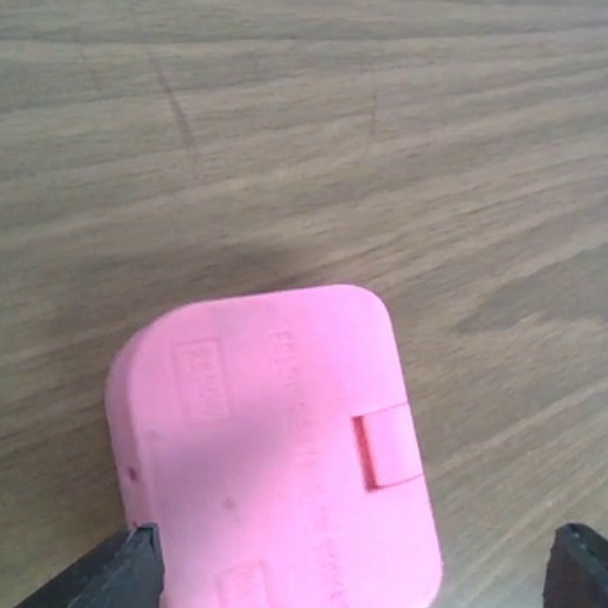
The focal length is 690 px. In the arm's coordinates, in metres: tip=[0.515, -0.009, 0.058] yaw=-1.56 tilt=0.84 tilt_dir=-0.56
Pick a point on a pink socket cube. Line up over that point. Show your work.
Pink socket cube: pixel (266, 448)
Going straight down, the gripper lands at: (278, 556)
Error right in the picture ≈ -0.003 m
Error up in the picture ≈ 0.018 m
Picture right, in the arm's axes = (cos(yaw), sin(yaw)) = (cos(-1.56), sin(-1.56)) = (0.011, -1.000)
Picture up, in the arm's axes = (-sin(yaw), cos(yaw)) = (1.000, 0.011)
Move = error right × picture right + error up × picture up = -0.003 × (0.011, -1.000) + 0.018 × (1.000, 0.011) = (0.018, 0.003) m
New position = tip + move = (0.515, -0.009) + (0.018, 0.003) = (0.533, -0.006) m
Length of the move = √(0.018² + 0.003²) = 0.018 m
Lined up before the move (within 0.02 m)? 0.018 < 0.02, so yes
